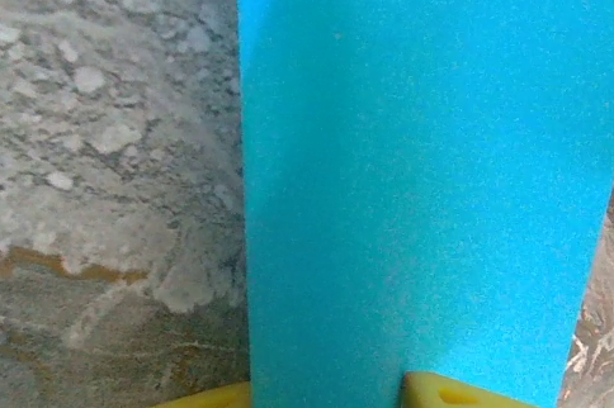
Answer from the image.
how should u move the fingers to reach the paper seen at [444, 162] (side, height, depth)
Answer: 0.02 m to the right; 0.04 m up; 0.01 m forward
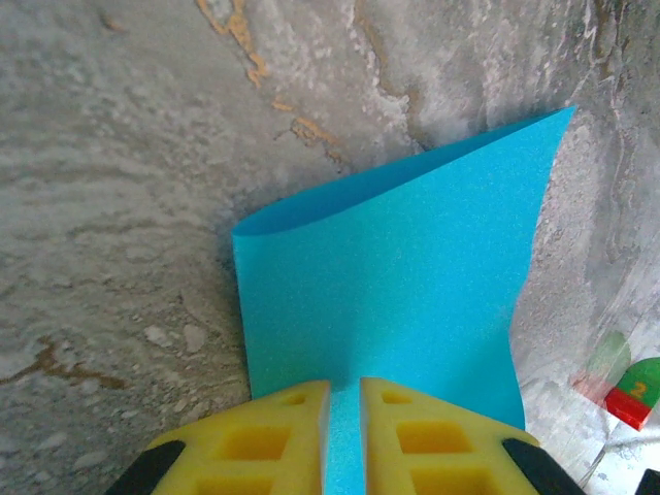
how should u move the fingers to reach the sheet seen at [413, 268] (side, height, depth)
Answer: 0.02 m to the right; 0.03 m up; 0.01 m forward
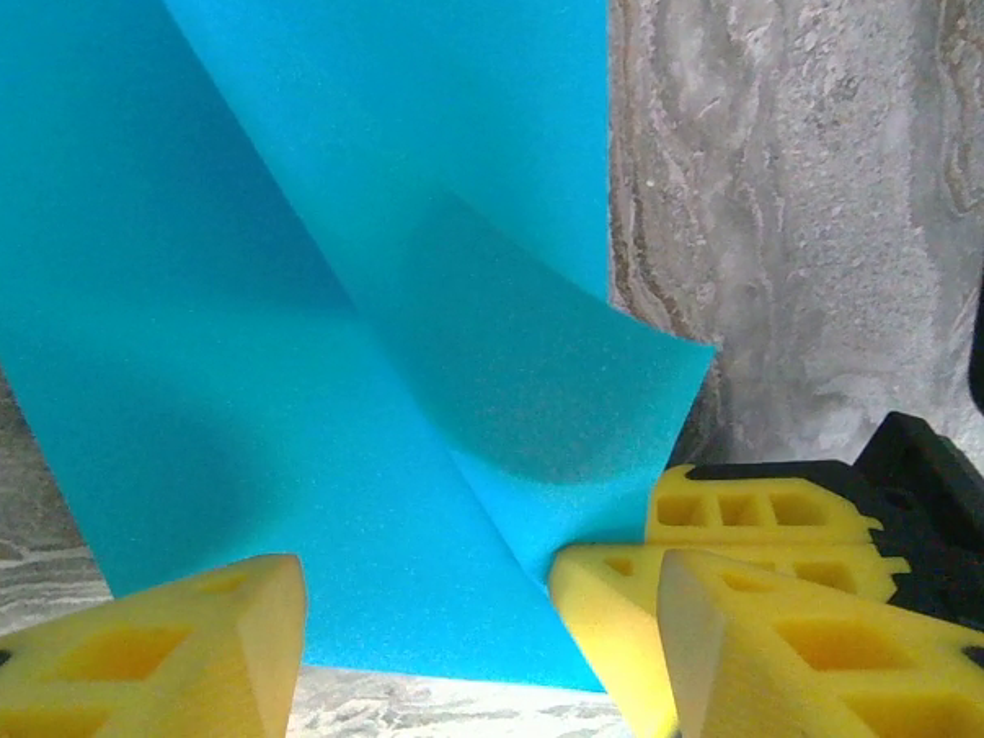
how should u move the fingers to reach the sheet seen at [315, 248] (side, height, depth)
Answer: 0.02 m to the left; 0.04 m up; 0.02 m forward
